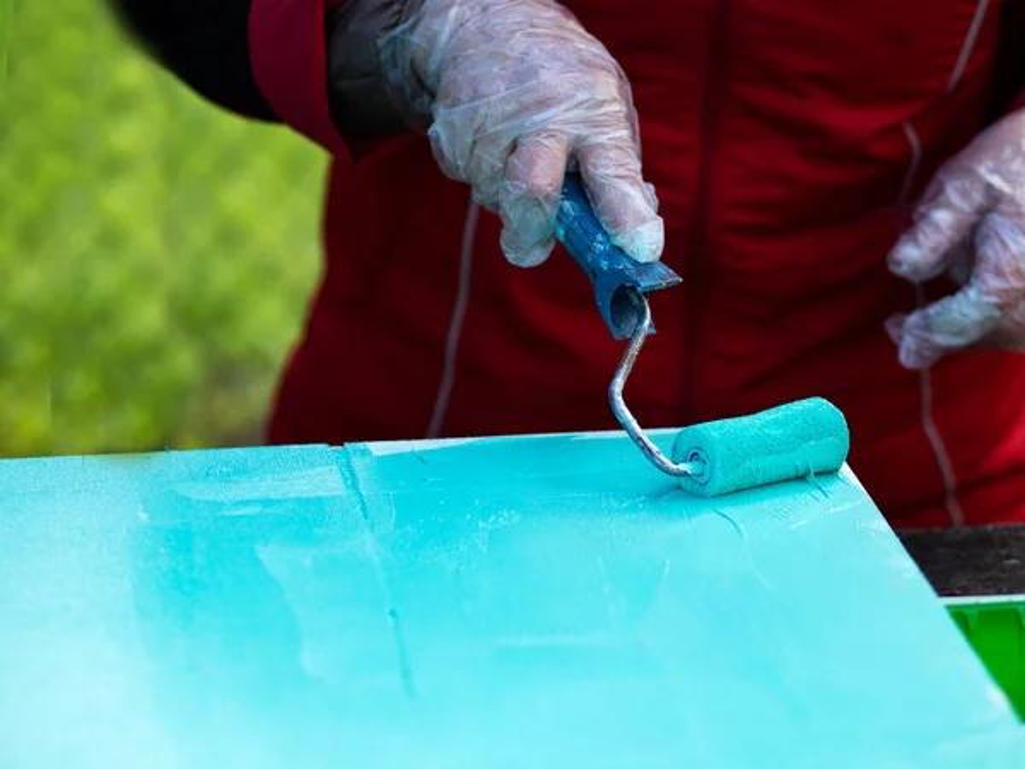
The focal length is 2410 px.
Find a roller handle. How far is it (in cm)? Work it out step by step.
Pixel: (607, 262)
Endpoints: (562, 187), (651, 332)
Apparent size = sqrt((651 - 562)^2 + (332 - 187)^2) = 170 px
True size: about 7.7 cm
Depth = focal length * true size / apparent size = 2410 * 7.7 / 170 = 109.2 cm
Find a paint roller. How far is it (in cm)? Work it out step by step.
Pixel: (699, 443)
Endpoints: (556, 221), (784, 477)
Apparent size = sqrt((784 - 556)^2 + (477 - 221)^2) = 343 px
True size: about 15.4 cm
Depth = focal length * true size / apparent size = 2410 * 15.4 / 343 = 108.2 cm
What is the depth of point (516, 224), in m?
1.137
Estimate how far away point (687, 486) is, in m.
1.083
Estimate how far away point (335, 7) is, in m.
1.261
